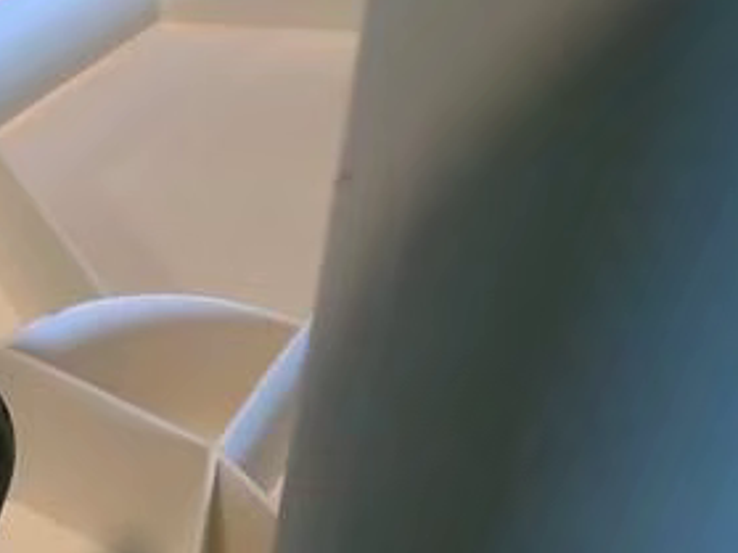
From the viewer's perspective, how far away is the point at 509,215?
2.00 inches

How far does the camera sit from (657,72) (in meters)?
0.047

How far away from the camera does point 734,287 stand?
0.170ft

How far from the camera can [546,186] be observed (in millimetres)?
49

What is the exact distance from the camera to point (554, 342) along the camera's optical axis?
0.054 m

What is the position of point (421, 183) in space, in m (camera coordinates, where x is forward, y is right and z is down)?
(0.054, 0.002, -0.005)

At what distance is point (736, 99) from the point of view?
0.158 feet

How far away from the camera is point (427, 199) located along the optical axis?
0.176 feet

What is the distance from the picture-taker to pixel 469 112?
0.163 feet

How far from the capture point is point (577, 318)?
5.3 centimetres
